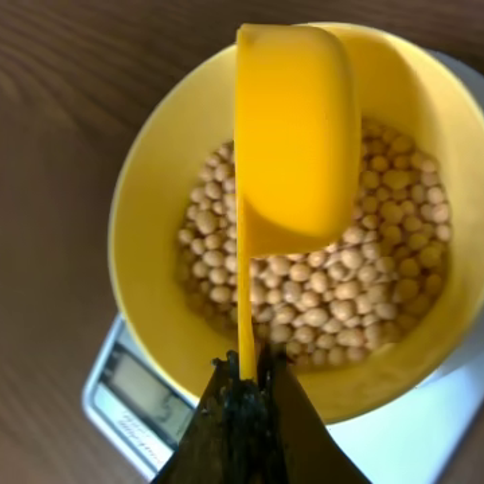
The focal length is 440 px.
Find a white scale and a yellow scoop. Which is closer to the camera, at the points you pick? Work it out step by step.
White scale: pixel (399, 441), depth ≈ 15.2 cm
Yellow scoop: pixel (295, 94), depth ≈ 10.4 cm
Compare the depths: 10.4 < 15.2
Closer: yellow scoop
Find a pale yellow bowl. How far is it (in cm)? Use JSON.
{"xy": [414, 96], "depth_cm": 12.8}
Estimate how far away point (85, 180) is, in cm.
28.2
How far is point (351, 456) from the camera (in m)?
0.16
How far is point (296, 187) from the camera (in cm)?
10.5
